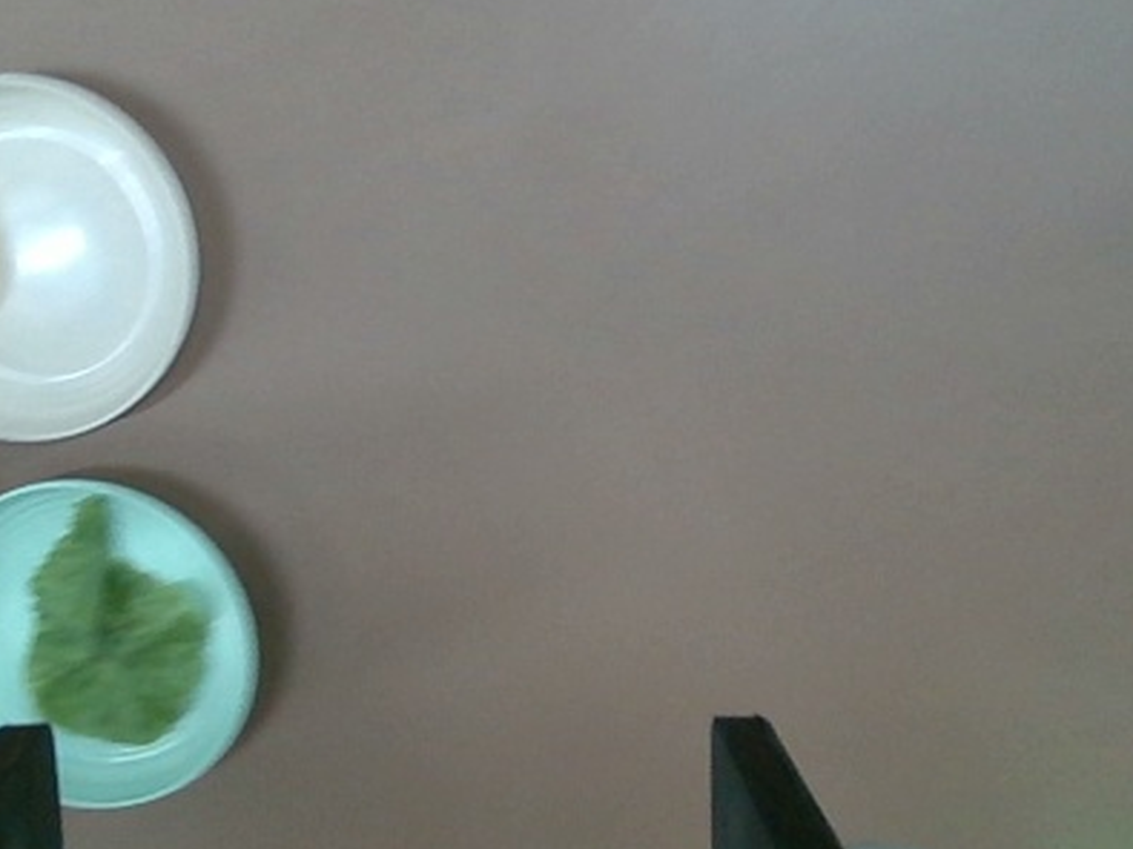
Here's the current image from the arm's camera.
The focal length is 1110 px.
Planning a pinch grasp: is the crinkled green lettuce leaf narrower than the 0.09 m finger gap? Answer yes or no.
no

